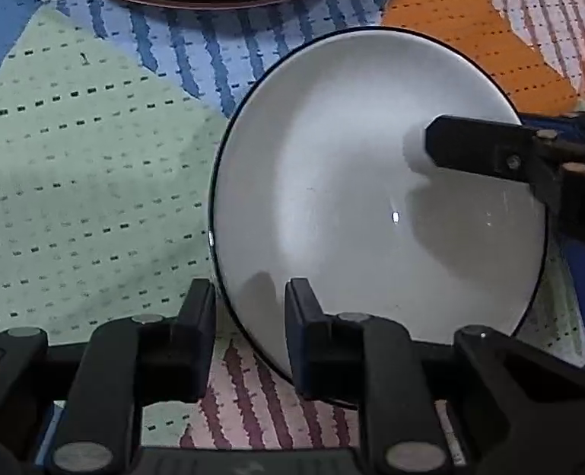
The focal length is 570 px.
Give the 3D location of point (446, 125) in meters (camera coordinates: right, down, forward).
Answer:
(0.051, -0.035, 0.179)

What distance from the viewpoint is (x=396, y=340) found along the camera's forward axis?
0.318 feet

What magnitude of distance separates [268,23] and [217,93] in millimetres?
38

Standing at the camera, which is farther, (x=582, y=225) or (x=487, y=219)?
(x=487, y=219)

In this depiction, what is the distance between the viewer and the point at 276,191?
18.2 cm

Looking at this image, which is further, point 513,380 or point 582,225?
point 582,225

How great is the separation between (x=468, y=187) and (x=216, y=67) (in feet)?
0.34

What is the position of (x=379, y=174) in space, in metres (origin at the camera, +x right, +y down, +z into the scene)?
(0.030, -0.021, 0.195)

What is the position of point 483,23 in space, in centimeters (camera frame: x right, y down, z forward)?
(9.6, -10.2, 25.6)

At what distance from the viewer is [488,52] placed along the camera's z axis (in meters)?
0.26

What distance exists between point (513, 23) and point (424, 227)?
5.68 inches

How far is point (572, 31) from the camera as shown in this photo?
281 mm

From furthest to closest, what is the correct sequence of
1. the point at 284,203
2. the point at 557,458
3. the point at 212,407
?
the point at 212,407
the point at 284,203
the point at 557,458

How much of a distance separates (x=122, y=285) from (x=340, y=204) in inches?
3.22

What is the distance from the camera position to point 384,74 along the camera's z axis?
0.18 m

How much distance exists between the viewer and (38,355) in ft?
0.28

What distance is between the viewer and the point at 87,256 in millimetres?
192

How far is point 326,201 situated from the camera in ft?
0.62

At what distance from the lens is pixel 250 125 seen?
6.81 inches

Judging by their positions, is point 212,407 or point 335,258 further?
point 212,407

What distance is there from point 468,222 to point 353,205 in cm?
4.1

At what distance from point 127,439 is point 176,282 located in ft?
0.45

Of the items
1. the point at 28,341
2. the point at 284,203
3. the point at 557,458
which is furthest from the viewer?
the point at 284,203
